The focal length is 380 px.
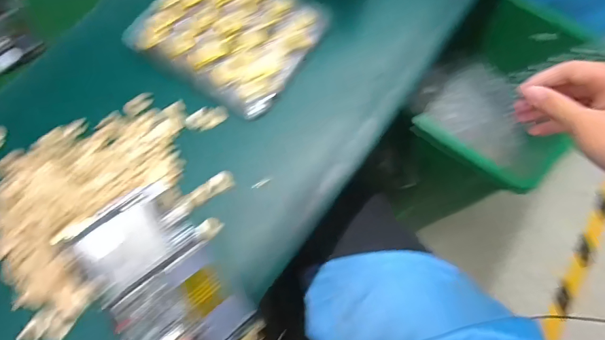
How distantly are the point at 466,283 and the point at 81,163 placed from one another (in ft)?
1.529

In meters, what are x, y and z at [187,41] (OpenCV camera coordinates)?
(-0.124, -0.138, 0.397)

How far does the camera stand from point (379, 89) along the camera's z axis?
41.9 cm

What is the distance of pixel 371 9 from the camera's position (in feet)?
1.715

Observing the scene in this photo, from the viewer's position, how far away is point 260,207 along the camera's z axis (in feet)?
1.219

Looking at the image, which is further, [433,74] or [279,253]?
[433,74]

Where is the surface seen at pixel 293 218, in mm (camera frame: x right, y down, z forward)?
(-10, 46, 369)

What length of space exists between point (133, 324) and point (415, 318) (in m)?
0.334

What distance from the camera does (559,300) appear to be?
1073 mm

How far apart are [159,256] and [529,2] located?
68.0cm

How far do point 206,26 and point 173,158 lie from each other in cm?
14.9

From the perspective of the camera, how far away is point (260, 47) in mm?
395

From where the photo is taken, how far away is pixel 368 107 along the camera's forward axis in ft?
1.364

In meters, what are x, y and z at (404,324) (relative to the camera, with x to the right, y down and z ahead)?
(0.117, 0.177, 0.449)

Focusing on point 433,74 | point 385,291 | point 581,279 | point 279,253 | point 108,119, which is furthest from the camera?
point 581,279

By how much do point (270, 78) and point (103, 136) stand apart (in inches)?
7.12

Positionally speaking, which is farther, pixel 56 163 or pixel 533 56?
pixel 533 56

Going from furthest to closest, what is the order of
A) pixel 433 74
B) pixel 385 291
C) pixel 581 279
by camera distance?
pixel 581 279 → pixel 433 74 → pixel 385 291

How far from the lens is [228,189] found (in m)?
0.374

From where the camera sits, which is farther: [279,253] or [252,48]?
[252,48]

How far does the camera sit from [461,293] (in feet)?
1.550

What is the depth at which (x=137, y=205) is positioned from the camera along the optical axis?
0.782 feet

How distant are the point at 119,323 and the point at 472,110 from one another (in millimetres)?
642
